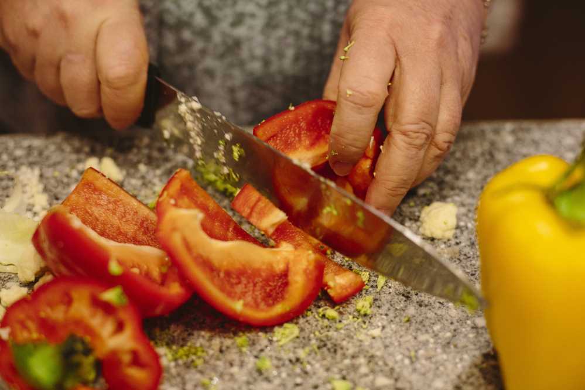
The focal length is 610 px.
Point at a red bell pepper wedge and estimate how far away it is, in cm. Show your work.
Location: (232, 259)
Opposite edges: (157, 204), (303, 310)
Size in pixels = sqrt((303 - 157)^2 + (310 - 204)^2) = 180 px
Physical size ≈ 8.6 cm
Depth = focal length * physical size / size in pixels = 610 * 8.6 / 180 = 29.1 cm
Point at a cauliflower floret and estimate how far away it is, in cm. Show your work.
Location: (438, 220)
Opposite edges: (423, 233), (455, 205)
Size in pixels = sqrt((455 - 423)^2 + (233 - 205)^2) = 43 px
Physical size ≈ 2.5 cm
Depth = focal length * physical size / size in pixels = 610 * 2.5 / 43 = 35.5 cm
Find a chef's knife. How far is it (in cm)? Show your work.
Location: (303, 195)
Opposite edges: (146, 99), (485, 305)
Size in pixels = sqrt((485 - 146)^2 + (305 - 99)^2) = 397 px
Physical size ≈ 20.6 cm
Depth = focal length * physical size / size in pixels = 610 * 20.6 / 397 = 31.7 cm
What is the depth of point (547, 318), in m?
0.25
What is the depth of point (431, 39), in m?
0.34
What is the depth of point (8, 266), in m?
0.32
